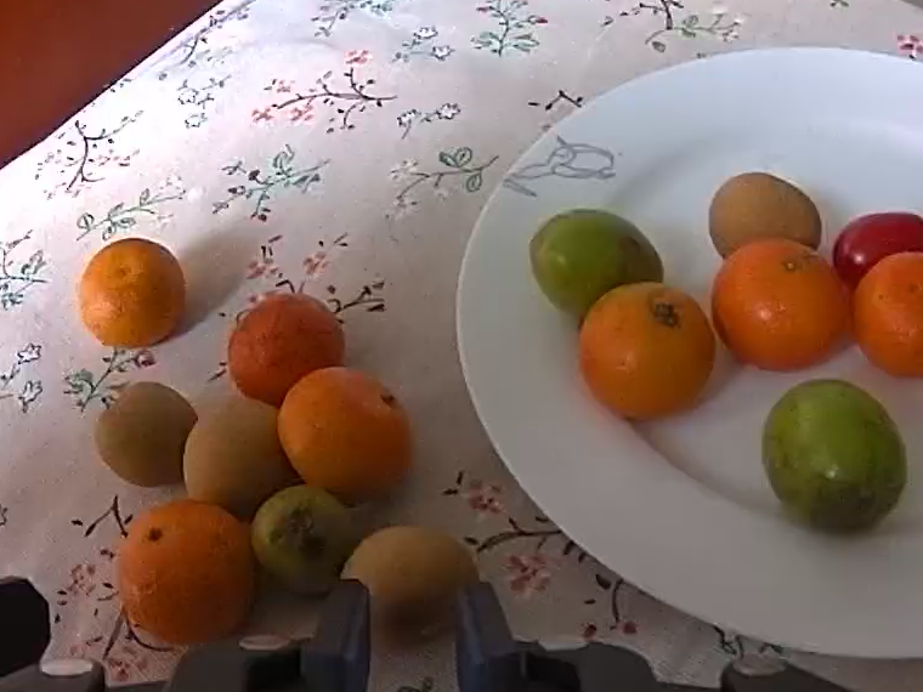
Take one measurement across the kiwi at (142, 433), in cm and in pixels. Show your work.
Physical size ≈ 2.7 cm
Endpoints: (132, 483), (154, 382)
Apparent size = √((154 − 132)² + (483 − 382)²) = 103 px
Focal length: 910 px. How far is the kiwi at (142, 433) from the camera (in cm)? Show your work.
Depth = focal length × physical size / apparent size = 910 × 2.7 / 103 = 23.9 cm
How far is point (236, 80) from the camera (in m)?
0.370
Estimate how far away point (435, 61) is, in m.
0.343
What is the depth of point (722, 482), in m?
0.193
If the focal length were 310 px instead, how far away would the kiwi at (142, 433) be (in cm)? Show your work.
Depth = focal length × physical size / apparent size = 310 × 2.7 / 103 = 8.1 cm
